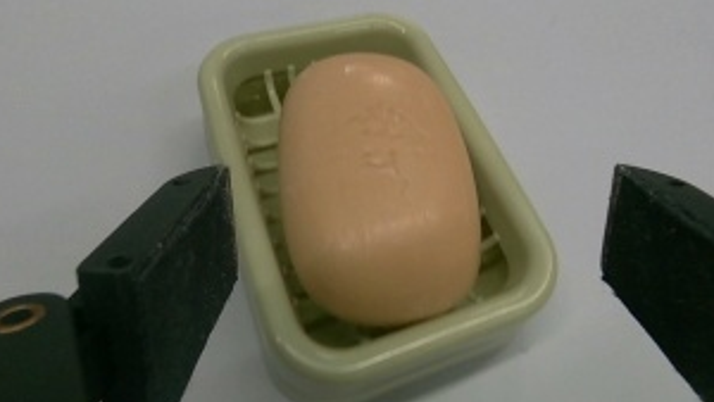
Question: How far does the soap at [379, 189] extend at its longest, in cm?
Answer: 8.3

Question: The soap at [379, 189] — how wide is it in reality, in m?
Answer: 0.054

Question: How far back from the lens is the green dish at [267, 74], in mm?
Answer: 187

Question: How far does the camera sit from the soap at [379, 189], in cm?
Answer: 13.6

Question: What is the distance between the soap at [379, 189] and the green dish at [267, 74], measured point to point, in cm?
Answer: 7.5

